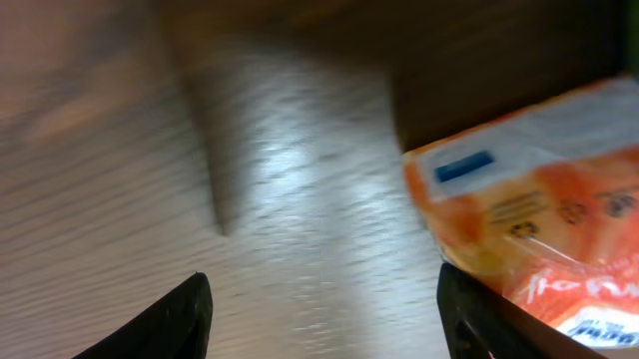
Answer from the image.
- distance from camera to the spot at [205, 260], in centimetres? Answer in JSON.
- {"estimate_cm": 11.4}
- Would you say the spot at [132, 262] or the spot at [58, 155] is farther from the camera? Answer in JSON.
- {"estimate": "spot at [132, 262]"}
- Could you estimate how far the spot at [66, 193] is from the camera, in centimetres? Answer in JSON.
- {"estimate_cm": 9.6}
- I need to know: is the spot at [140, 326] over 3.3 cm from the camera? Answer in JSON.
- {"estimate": true}
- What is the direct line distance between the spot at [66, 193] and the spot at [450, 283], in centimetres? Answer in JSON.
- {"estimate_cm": 11.3}
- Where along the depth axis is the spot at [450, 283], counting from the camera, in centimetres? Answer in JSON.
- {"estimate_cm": 8.5}
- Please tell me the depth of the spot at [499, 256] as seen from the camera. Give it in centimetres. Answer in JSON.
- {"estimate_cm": 7.6}
